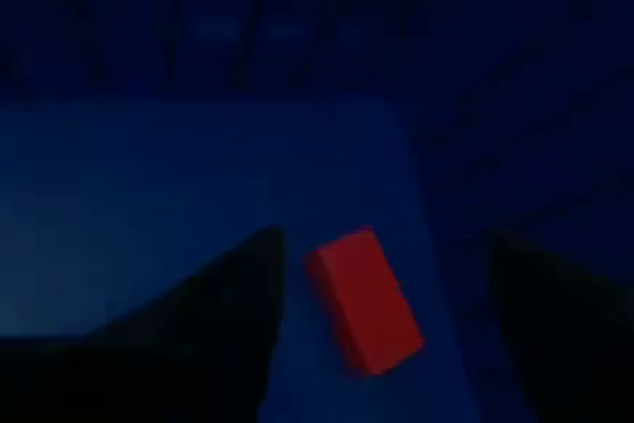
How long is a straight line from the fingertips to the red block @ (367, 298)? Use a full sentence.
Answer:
The straight-line distance between the gripper tips and the red block @ (367, 298) is 10.5 cm.
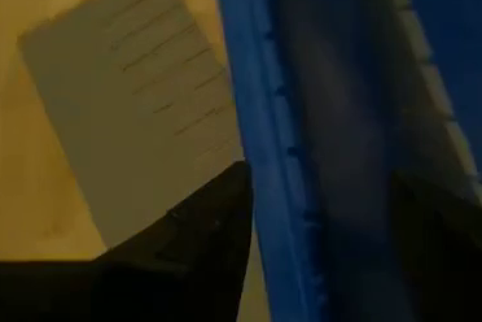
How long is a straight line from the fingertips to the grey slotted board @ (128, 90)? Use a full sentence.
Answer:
The straight-line distance between the gripper tips and the grey slotted board @ (128, 90) is 38.2 cm.
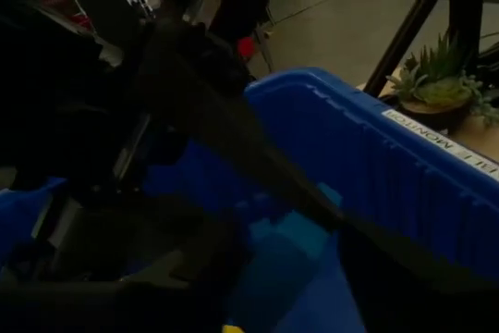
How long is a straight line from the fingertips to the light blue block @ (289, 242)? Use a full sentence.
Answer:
The straight-line distance between the gripper tips and the light blue block @ (289, 242) is 1.1 cm.
